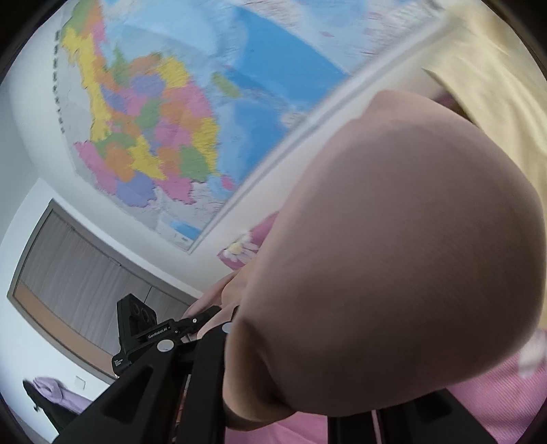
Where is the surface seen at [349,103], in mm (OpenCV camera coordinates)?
(86, -145, 196)

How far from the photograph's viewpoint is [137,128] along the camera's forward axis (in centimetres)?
31.2

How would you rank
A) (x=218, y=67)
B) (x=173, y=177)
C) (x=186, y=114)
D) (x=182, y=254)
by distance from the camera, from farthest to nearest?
(x=182, y=254) > (x=173, y=177) > (x=186, y=114) > (x=218, y=67)

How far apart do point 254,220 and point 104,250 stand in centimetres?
127.9

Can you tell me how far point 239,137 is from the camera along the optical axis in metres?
0.29

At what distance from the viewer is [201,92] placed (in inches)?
9.08

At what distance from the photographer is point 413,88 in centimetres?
14.5

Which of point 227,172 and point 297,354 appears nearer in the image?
point 297,354

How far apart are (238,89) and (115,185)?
0.58m

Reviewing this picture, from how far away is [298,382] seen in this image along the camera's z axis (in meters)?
0.06

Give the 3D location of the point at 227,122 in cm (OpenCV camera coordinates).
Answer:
(-6.6, -15.7, 26.8)

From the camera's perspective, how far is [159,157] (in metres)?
0.37

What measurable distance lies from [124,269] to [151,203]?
923mm

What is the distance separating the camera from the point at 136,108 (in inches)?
10.60

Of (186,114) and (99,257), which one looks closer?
(186,114)

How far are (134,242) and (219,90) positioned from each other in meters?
1.10

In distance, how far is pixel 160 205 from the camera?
1.818 ft
